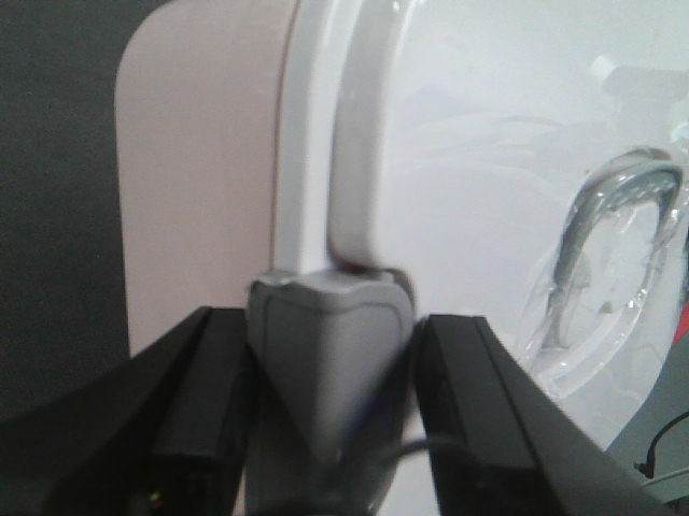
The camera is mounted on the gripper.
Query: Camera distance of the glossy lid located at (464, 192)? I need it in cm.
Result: 11.6 cm
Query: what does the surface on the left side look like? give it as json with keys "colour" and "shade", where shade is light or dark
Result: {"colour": "grey", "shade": "dark"}
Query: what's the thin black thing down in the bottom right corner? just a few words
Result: a thin cable or cord
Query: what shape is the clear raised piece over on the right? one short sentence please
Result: it's a rounded loop.
